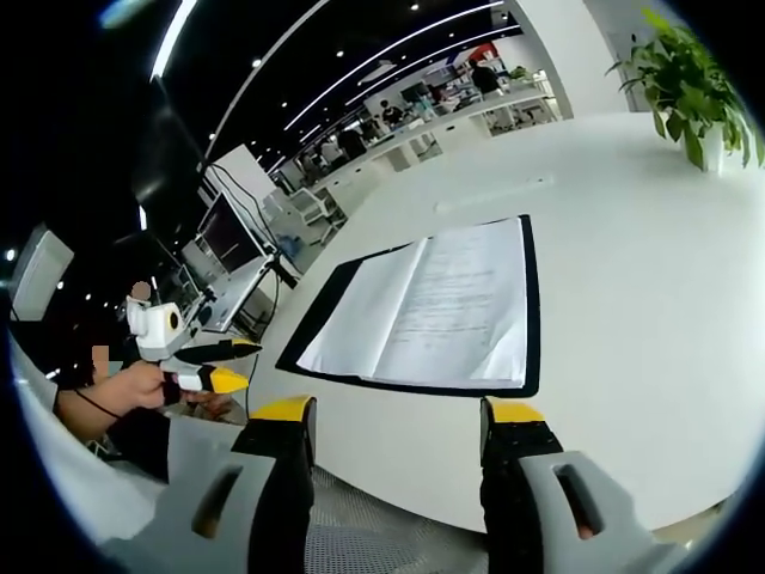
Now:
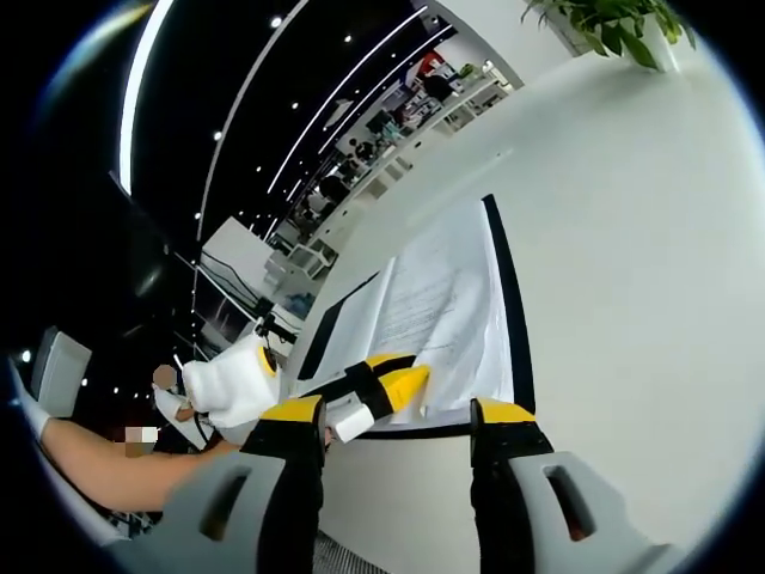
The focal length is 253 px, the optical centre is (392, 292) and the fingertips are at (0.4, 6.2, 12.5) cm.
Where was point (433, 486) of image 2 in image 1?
[443, 432]
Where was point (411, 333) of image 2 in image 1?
[442, 307]
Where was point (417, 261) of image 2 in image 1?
[452, 249]
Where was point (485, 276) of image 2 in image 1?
[516, 284]
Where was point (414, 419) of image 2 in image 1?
[438, 378]
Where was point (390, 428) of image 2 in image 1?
[407, 383]
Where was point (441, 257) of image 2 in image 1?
[478, 254]
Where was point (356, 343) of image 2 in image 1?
[383, 303]
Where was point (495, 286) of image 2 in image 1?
[521, 296]
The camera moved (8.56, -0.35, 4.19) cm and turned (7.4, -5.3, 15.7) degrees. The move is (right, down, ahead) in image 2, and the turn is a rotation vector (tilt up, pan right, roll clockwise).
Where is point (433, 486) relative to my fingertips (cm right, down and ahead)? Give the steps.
Same point in image 1: (443, 432)
Lens distortion: too large to triangulate
Depth ≈ 14.3 cm
Right of the camera ≈ 2.9 cm
Down from the camera ≈ 14.2 cm
Offset = (right, down, depth) - fingertips = (2.9, 14.2, 14.3) - (0.4, 6.2, 12.5) = (2.5, 8.0, 1.8) cm
Between the fingers? no
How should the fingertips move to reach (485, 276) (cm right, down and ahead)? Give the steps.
Same point in image 1: (516, 284)
Lens distortion: too large to triangulate
Depth ≈ 23.4 cm
Right of the camera ≈ 9.0 cm
Down from the camera ≈ -1.5 cm
Offset = (right, down, depth) - fingertips = (9.0, -1.5, 23.4) - (0.4, 6.2, 12.5) = (8.6, -7.7, 10.9) cm
Between the fingers? no
